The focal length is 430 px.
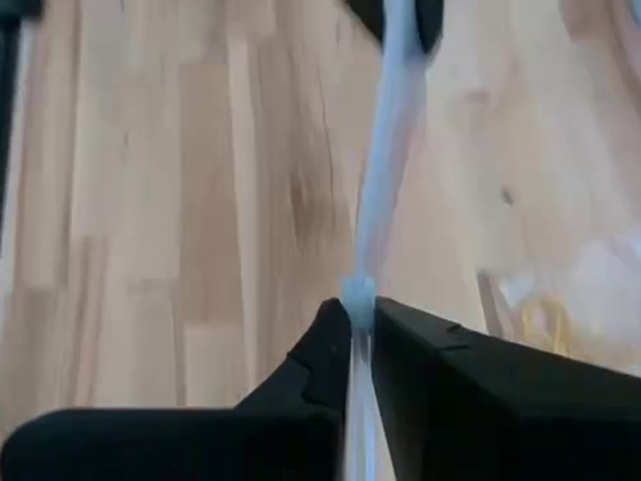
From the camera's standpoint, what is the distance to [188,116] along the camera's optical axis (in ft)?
1.19

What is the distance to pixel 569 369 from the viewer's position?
0.200 ft

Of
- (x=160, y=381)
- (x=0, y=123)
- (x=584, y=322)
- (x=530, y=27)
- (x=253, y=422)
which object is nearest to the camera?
(x=253, y=422)

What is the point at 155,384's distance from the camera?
302 mm

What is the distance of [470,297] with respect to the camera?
1.075 feet

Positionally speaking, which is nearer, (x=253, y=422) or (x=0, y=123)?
(x=253, y=422)

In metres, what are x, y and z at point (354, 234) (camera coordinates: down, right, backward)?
(-0.005, 0.026, -0.339)

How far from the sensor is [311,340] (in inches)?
3.13

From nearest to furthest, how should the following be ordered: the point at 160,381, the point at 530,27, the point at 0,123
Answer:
1. the point at 160,381
2. the point at 0,123
3. the point at 530,27

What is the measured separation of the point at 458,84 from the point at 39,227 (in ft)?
1.20

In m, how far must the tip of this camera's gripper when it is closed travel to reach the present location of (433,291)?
0.23

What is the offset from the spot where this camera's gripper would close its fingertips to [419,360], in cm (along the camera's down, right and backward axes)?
(0.0, 0.9, 3.8)

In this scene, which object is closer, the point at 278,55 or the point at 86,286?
the point at 86,286

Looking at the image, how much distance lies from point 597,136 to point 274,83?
279mm

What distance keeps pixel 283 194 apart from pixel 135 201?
118 millimetres

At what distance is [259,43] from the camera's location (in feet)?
1.26

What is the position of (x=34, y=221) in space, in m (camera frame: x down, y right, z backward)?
(-0.015, -0.225, -0.332)

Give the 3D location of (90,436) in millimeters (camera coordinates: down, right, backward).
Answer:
(16, -19, -34)

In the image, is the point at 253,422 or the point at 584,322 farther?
the point at 584,322

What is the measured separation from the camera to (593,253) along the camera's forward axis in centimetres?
34.1

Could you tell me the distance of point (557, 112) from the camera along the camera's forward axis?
1.232 feet

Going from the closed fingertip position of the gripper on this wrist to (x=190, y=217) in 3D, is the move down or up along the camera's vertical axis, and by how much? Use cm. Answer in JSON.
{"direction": "up", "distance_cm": 3.8}

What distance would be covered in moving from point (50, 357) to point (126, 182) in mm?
142

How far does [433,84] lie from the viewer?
14.93 inches

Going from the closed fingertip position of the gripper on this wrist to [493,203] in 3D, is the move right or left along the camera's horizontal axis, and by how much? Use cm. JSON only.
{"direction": "right", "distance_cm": 13.0}

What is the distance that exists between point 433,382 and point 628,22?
1.600 ft

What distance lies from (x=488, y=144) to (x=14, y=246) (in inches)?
15.27
